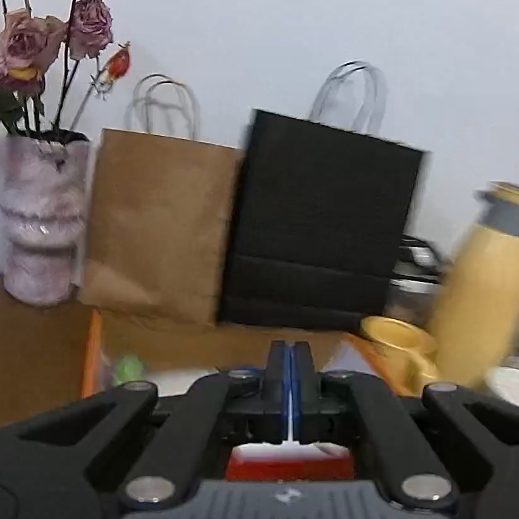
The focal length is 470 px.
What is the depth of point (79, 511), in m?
0.05
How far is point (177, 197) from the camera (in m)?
0.66
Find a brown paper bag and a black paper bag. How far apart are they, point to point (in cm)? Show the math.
Brown paper bag: pixel (160, 191), depth ~ 65.2 cm
Black paper bag: pixel (322, 200), depth ~ 65.4 cm
Difference across the image ~ 22.8 cm
Depth difference = 65.4 - 65.2 = 0.2 cm
Distance = sqrt(difference across the image**2 + depth difference**2) = sqrt(22.8**2 + 0.2**2) = 22.8 cm
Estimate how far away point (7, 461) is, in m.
0.06
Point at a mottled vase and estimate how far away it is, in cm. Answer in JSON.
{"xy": [45, 174], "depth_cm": 55.1}
